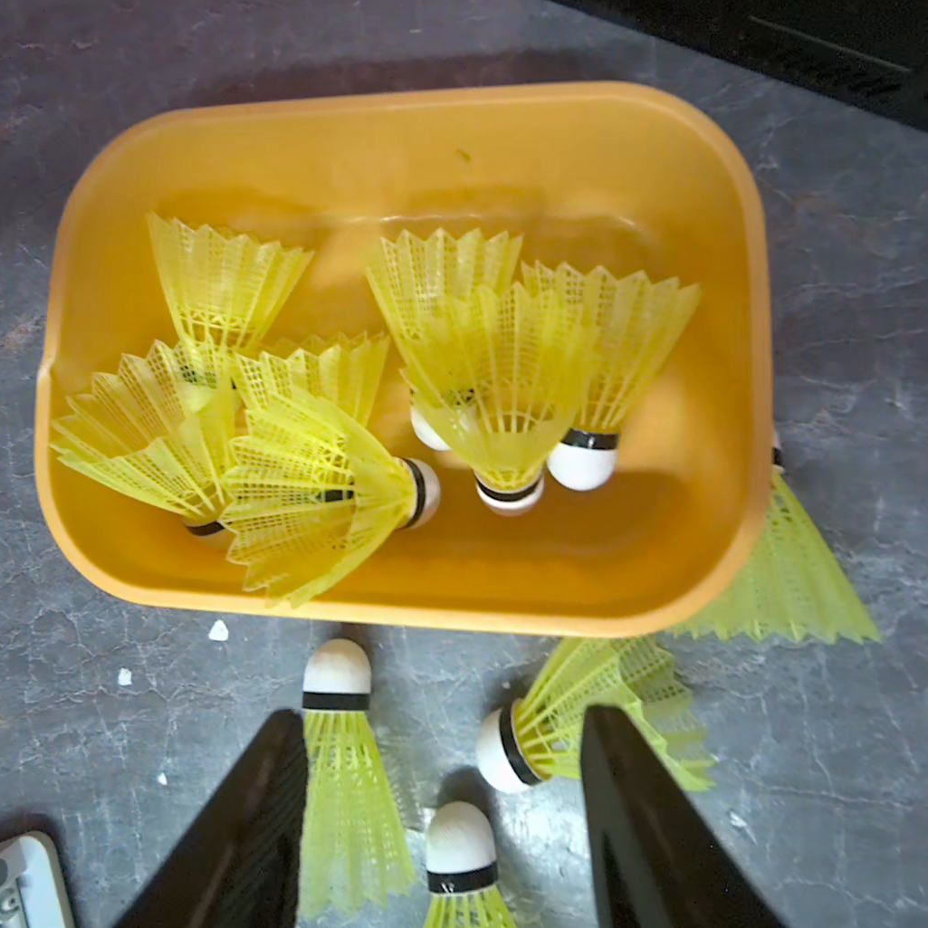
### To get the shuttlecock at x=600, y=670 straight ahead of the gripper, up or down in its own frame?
down

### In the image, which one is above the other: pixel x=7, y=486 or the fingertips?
pixel x=7, y=486

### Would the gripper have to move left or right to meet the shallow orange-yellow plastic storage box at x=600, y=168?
right

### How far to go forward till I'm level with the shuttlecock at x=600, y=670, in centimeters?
7.8cm

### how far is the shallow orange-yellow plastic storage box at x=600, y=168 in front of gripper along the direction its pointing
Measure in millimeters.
181mm

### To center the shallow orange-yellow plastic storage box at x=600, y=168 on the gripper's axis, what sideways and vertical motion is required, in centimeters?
5.8cm to the right and 5.8cm up

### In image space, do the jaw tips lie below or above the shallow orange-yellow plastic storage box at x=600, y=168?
below

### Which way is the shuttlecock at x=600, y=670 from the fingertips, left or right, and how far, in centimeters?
5.0cm to the right

